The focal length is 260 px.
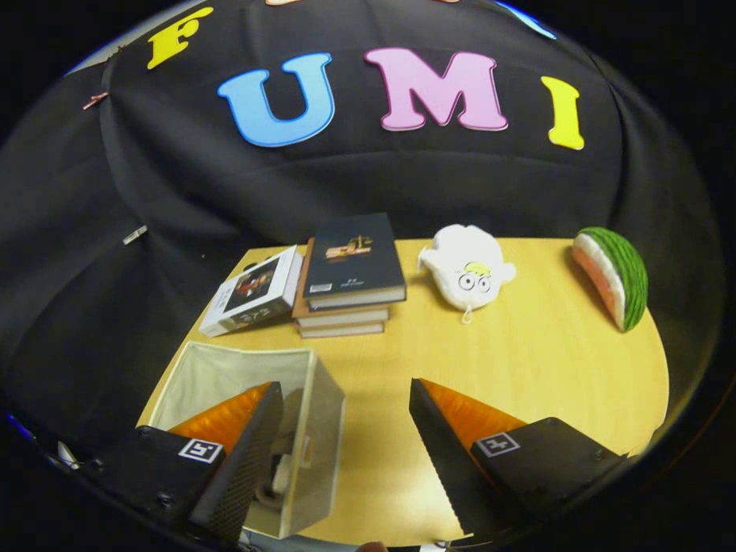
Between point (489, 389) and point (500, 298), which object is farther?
point (500, 298)

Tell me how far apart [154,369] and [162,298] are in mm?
334

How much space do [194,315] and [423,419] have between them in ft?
3.602

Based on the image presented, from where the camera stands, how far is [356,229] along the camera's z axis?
55.9cm

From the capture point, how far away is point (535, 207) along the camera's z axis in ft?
2.201

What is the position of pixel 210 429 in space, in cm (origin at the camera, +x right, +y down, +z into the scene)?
(-6.7, 7.7, 7.9)

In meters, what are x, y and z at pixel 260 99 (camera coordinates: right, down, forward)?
(-0.278, -0.561, 0.509)

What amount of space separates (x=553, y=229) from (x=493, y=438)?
0.901m

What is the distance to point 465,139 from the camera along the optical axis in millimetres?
570

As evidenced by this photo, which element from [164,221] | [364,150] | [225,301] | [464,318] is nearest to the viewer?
[464,318]

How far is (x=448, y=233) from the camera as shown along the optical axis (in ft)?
1.695

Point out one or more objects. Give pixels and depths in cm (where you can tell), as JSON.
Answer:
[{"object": "watermelon-slice toy", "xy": [612, 276]}, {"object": "counter", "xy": [530, 360], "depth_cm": 35.4}, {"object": "storage box", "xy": [309, 430], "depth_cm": 20.2}, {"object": "white book", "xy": [252, 292], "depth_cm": 49.2}, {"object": "white plush toy", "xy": [468, 268], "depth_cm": 44.0}]

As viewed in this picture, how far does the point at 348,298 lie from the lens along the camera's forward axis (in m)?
0.417

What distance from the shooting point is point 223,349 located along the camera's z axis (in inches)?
11.06

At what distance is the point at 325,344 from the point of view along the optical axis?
47.6cm

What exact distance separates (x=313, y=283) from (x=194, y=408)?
30.3 centimetres

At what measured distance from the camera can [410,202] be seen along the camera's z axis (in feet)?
2.329

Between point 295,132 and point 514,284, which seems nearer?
point 514,284
